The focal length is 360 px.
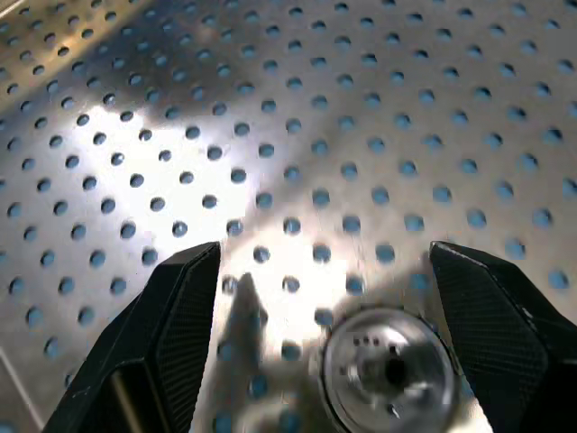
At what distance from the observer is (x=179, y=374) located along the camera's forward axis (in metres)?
0.070

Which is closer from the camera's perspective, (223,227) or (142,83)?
(223,227)

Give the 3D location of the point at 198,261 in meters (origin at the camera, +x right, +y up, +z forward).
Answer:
(-0.020, -0.010, 0.086)

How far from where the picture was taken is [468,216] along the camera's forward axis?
0.395 ft

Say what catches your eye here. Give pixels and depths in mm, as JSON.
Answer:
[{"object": "metal roller", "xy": [388, 368], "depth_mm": 102}]

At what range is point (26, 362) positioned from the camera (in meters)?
0.120

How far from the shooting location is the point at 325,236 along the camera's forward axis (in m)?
0.123

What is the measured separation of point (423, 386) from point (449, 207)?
0.192 ft

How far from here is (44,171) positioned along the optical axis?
147mm

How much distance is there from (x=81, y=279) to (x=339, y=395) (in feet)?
0.317

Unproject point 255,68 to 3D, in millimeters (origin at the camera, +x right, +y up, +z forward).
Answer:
(-12, 65, 154)

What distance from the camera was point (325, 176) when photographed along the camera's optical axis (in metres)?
0.132

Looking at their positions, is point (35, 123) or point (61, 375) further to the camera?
point (35, 123)

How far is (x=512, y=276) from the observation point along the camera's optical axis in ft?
0.244

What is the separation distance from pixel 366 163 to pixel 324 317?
0.058 meters

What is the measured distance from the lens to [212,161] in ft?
0.464

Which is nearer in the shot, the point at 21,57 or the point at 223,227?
the point at 223,227
